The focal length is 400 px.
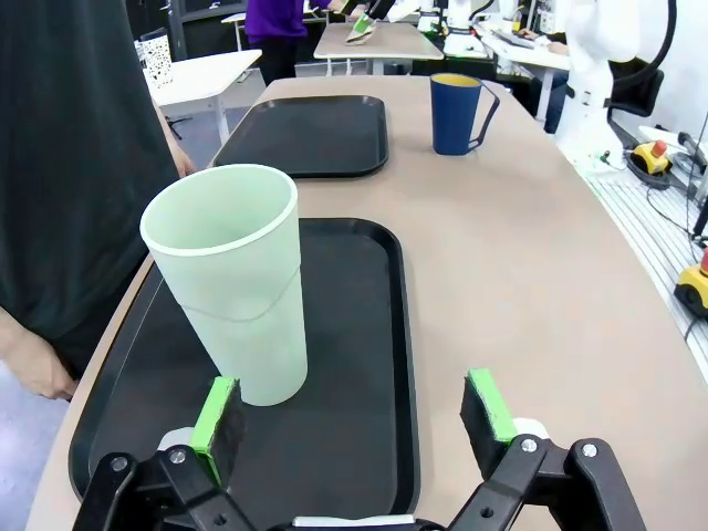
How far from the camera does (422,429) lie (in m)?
0.276

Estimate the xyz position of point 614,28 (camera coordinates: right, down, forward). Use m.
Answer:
(0.533, -0.498, 0.579)

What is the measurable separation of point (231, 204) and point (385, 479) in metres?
0.206

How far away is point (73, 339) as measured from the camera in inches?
16.69

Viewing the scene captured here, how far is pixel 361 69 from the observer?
3622 millimetres

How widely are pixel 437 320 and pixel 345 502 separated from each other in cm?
18.0

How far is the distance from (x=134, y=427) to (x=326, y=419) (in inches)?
6.11

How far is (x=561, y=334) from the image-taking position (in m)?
0.333

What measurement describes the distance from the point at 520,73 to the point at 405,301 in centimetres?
266.4

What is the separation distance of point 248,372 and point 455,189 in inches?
14.96

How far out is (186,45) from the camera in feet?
12.754

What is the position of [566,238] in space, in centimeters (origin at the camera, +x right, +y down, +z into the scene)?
(26.0, -4.2, 43.8)

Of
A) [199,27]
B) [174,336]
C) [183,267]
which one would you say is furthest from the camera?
[199,27]

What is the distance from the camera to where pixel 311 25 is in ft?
12.103

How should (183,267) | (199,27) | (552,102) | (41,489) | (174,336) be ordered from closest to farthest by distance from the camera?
1. (183,267)
2. (41,489)
3. (174,336)
4. (552,102)
5. (199,27)

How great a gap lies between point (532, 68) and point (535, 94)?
404 millimetres

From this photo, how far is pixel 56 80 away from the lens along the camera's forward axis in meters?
0.304

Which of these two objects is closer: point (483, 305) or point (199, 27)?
point (483, 305)

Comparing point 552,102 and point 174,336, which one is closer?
point 174,336

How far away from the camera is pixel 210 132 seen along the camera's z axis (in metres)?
2.903

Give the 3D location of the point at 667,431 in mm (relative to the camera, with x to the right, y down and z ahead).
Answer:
(268, 136, 246)

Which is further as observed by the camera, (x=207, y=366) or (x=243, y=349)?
(x=207, y=366)

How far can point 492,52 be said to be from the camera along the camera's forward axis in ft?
5.887
